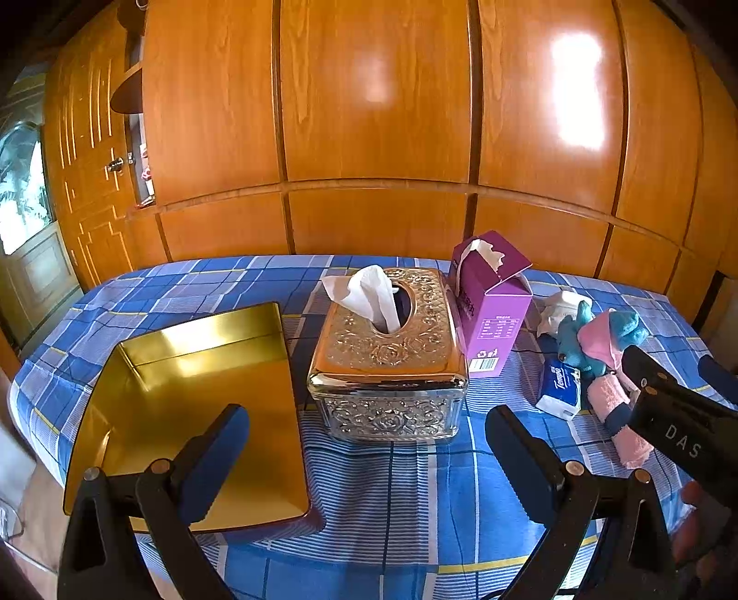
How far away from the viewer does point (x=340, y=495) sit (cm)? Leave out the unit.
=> 21
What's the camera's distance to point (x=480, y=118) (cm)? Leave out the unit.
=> 40
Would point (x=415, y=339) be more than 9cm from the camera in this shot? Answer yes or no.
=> Yes
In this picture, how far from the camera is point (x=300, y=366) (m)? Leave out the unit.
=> 0.33
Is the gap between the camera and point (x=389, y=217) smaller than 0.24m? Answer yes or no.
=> No
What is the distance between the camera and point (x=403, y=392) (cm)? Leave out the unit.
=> 19
